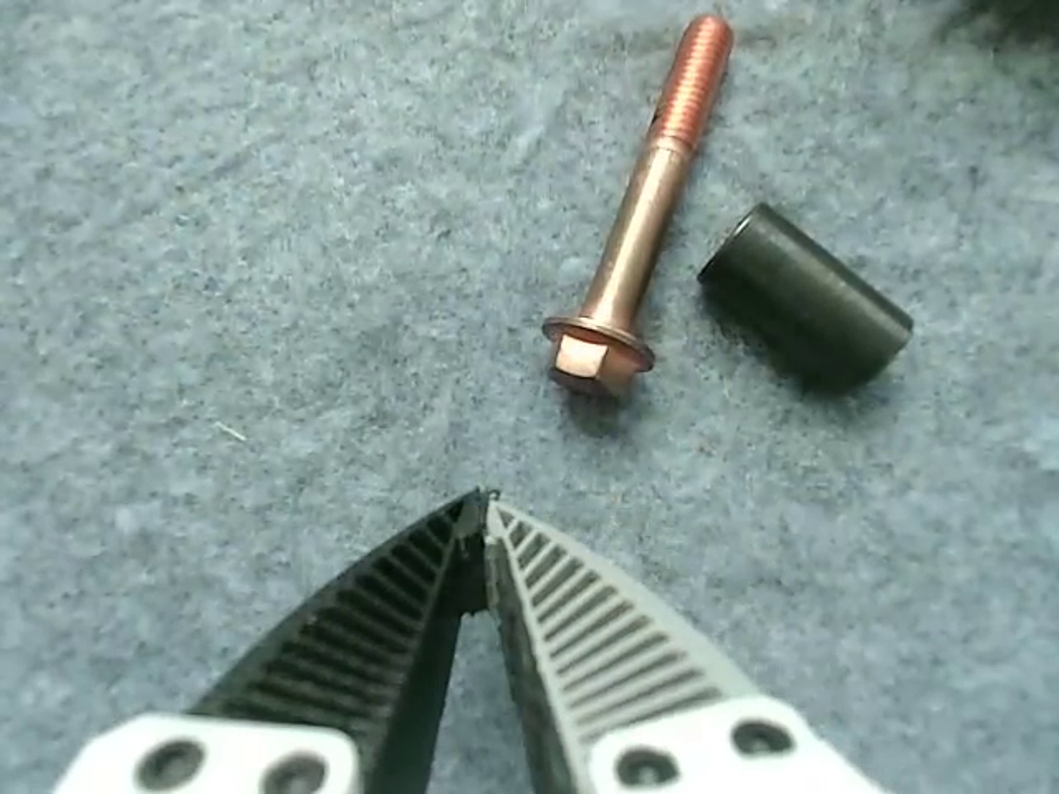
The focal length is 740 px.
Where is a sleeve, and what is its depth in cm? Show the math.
Pixel: (806, 298)
Opposite edges: (723, 243), (883, 369)
Size in the image = √((883 − 723)² + (369 − 243)²) = 204 px
Physical size ≈ 3.4 cm
Depth = focal length × physical size ÷ size in the image = 740 × 3.4 ÷ 204 = 12.3 cm
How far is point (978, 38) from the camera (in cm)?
14.7
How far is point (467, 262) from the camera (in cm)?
14.3
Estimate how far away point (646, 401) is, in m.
0.140
